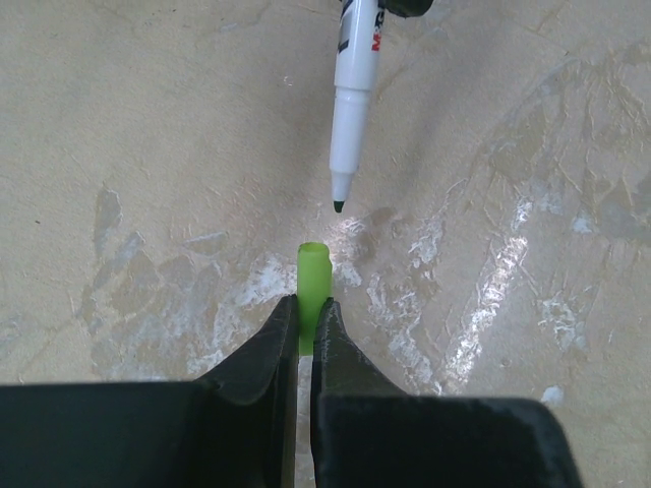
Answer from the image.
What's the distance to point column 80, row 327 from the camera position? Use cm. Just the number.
18.4
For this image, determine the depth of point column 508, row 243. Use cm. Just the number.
17.8
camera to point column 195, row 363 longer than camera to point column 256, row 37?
No
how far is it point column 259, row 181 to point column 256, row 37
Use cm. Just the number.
8.0
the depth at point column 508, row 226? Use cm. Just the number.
17.9
